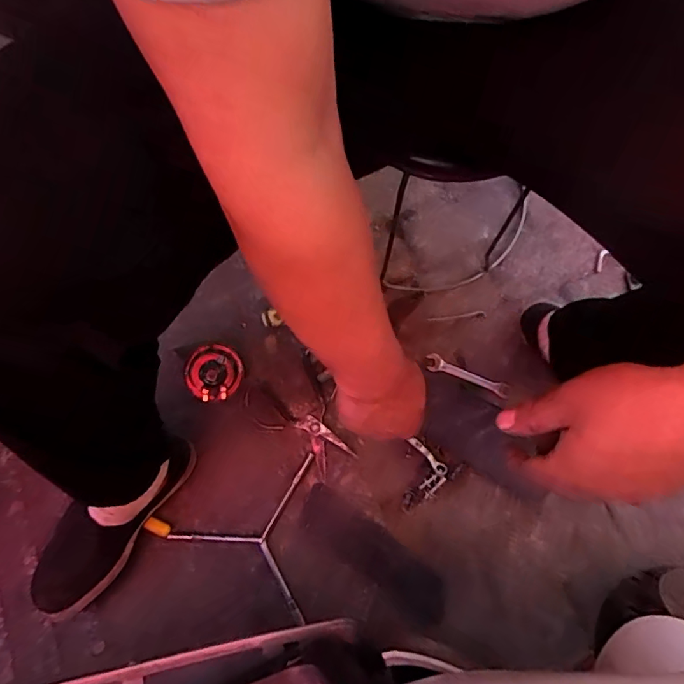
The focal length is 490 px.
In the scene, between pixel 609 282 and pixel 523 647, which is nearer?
pixel 523 647

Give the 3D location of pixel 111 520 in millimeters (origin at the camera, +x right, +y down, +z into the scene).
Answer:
(-297, 230, 627)

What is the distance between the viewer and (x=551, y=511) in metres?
0.718

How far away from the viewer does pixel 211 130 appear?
0.756 ft

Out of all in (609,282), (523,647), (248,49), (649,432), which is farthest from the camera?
(609,282)

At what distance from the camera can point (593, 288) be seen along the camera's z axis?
79.4 centimetres

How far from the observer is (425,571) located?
69.5cm

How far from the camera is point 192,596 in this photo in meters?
0.681

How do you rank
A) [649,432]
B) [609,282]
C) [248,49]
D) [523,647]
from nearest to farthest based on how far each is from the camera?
[248,49], [649,432], [523,647], [609,282]

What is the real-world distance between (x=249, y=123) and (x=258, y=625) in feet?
2.172

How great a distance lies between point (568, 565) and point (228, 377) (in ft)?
1.851

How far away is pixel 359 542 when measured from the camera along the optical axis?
0.708m

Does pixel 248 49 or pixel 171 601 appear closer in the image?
pixel 248 49

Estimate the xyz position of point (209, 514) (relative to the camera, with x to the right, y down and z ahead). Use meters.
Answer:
(-0.196, 0.255, 0.718)

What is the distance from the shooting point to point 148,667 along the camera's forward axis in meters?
0.410

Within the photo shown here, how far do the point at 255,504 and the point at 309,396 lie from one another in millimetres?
180

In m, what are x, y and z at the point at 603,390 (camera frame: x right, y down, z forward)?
(0.158, 0.029, 0.294)

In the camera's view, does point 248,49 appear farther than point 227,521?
No

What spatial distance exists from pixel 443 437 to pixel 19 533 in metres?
0.634

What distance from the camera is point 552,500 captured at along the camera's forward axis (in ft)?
2.366

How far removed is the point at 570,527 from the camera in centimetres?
70.9

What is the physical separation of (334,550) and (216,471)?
208mm

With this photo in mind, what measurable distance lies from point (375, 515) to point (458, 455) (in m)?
0.152
